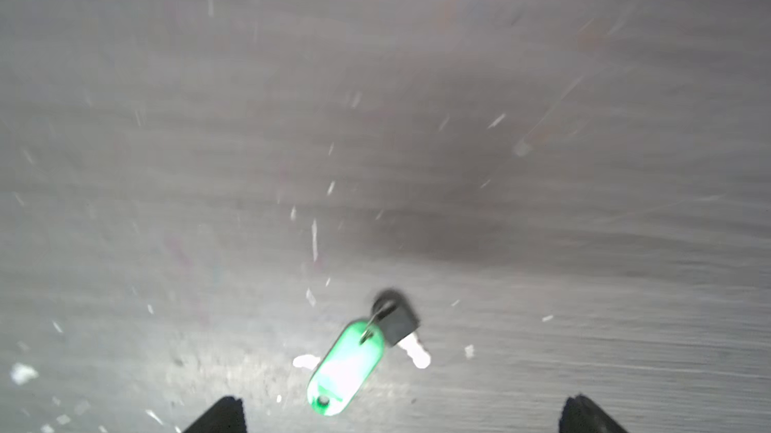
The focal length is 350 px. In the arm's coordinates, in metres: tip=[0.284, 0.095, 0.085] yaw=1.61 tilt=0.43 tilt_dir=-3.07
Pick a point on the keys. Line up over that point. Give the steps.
Keys: at (344, 368)
Going straight down, the gripper lands at: (405, 317)
Error right in the image ≈ -0.029 m
Error up in the image ≈ -0.020 m
Image right, in the arm's axes = (cos(yaw), sin(yaw)) = (cos(1.61), sin(1.61)) = (-0.039, 0.999)
Image up, in the arm's axes = (-sin(yaw), cos(yaw)) = (-0.999, -0.039)
Move = error right · image right + error up · image up = -0.029 · (-0.039, 0.999) + (-0.020) · (-0.999, -0.039) = (0.021, -0.028) m
Goal = tip + move = (0.284, 0.095) + (0.021, -0.028) = (0.305, 0.067) m
Length of the move = √(0.021² + (-0.028)²) = 0.035 m
Lined up to begin with (within 0.02 m)? 0.035 ≥ 0.02, so no
